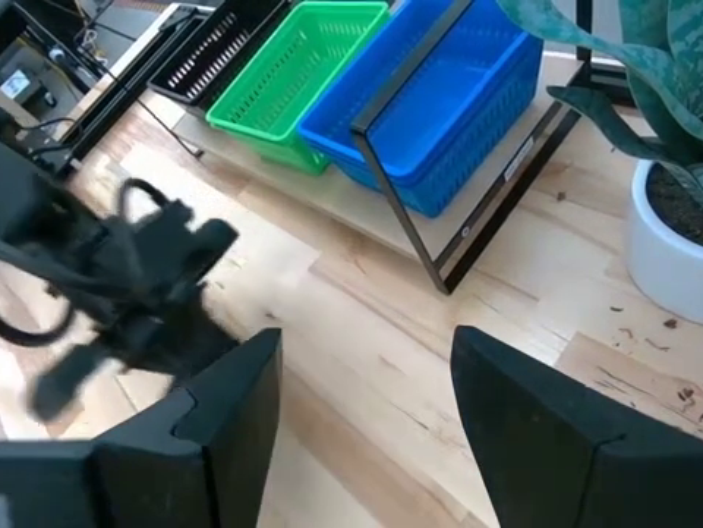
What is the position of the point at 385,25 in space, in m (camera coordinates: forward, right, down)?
(0.363, 0.026, -0.180)

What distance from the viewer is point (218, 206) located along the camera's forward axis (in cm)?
54.5

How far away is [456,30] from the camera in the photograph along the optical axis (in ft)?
1.223

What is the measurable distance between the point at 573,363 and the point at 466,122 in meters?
0.168

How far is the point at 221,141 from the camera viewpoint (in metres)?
0.521

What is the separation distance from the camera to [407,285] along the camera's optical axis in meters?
0.389

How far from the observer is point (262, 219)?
1.637ft

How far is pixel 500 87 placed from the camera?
0.310 metres

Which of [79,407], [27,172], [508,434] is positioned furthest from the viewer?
[79,407]

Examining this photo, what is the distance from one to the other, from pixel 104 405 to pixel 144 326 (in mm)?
215

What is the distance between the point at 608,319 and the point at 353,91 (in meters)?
0.240

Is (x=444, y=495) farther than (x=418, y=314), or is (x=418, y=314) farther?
(x=418, y=314)

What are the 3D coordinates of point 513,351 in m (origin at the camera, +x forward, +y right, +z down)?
(0.091, 0.030, 0.016)

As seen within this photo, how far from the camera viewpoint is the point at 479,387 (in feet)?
0.295

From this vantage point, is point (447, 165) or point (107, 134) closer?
point (447, 165)

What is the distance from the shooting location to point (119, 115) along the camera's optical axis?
0.790 metres

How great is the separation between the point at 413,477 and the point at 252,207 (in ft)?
1.055

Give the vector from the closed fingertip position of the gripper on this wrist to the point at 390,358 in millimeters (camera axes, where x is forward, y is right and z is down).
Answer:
(254, 25, 52)

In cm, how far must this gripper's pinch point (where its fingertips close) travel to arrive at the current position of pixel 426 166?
19.8

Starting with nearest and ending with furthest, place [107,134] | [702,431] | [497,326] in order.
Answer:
[702,431] < [497,326] < [107,134]

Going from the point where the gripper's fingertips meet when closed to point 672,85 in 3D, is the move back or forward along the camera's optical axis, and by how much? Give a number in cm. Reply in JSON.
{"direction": "forward", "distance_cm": 10.1}

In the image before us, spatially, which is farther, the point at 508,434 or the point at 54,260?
the point at 54,260

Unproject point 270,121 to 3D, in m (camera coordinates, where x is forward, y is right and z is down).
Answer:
(0.471, -0.082, -0.142)

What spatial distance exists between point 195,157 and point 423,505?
0.504 meters

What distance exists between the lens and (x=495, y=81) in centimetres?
29.9

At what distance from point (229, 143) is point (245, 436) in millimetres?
482

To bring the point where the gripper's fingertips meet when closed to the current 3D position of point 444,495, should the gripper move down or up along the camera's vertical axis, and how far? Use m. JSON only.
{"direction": "down", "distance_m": 0.128}
